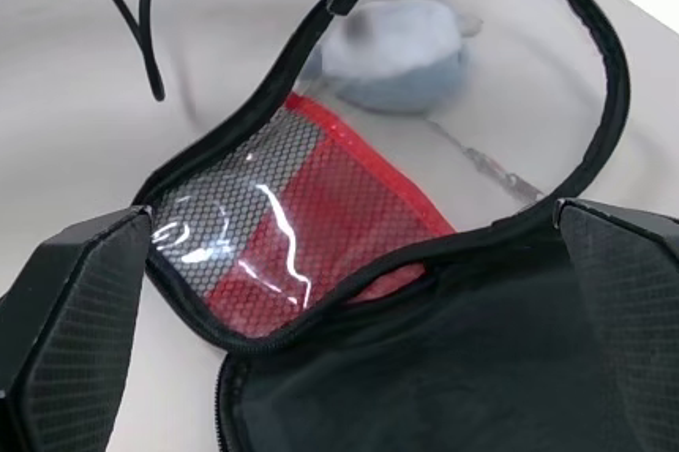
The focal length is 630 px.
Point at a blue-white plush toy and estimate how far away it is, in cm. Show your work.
Pixel: (389, 59)
Endpoints: (372, 109), (408, 1)
Size in pixels = sqrt((408 - 372)^2 + (109 - 1)^2) = 114 px
Real size: about 6.8 cm
Depth = focal length * real size / size in pixels = 630 * 6.8 / 114 = 37.6 cm
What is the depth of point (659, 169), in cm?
34.0
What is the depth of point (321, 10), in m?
0.310
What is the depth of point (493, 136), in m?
0.351
